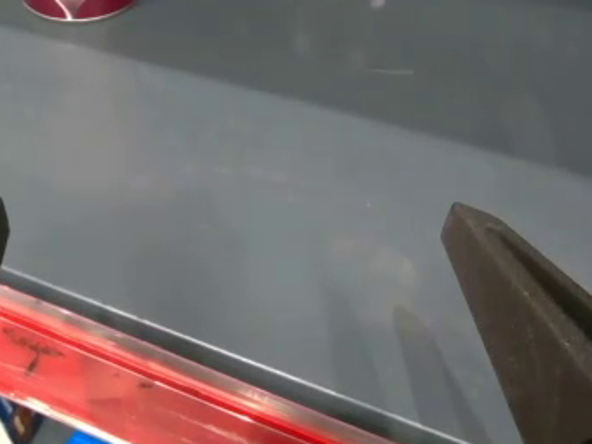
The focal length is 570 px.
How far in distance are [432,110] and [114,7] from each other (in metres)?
0.17

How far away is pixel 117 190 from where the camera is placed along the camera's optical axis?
207mm

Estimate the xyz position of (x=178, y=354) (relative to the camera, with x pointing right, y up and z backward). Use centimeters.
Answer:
(-3.6, -4.0, -16.9)

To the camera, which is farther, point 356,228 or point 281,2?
point 281,2

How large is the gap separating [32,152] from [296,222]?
10.8 centimetres

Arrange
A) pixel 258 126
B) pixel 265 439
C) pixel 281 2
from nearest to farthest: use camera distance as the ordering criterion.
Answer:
pixel 265 439 → pixel 258 126 → pixel 281 2

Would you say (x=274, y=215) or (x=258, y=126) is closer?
(x=274, y=215)

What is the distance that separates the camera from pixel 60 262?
18.3 centimetres

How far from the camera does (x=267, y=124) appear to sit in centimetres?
24.5

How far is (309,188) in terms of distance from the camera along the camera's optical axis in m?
0.22

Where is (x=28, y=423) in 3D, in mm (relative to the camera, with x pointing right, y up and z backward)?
(-255, -195, -506)

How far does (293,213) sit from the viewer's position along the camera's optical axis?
21.2 cm

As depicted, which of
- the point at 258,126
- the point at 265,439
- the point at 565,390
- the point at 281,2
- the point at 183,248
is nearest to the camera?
the point at 565,390

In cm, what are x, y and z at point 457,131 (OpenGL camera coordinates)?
(6.6, 3.8, -25.9)

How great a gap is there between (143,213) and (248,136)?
6.0cm

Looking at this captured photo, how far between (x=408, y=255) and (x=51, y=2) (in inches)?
8.36

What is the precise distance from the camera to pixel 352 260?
20.2 cm

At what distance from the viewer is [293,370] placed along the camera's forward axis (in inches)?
6.73

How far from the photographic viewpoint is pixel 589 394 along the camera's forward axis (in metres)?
0.09

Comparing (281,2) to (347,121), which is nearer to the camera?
(347,121)

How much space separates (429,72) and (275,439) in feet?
0.64

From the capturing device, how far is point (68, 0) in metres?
0.27

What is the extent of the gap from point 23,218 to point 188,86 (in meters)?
0.10
